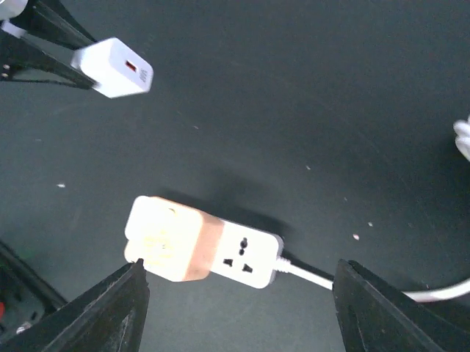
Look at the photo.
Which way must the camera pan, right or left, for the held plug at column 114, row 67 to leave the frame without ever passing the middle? right
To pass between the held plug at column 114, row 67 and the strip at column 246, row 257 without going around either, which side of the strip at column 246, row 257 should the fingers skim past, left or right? left
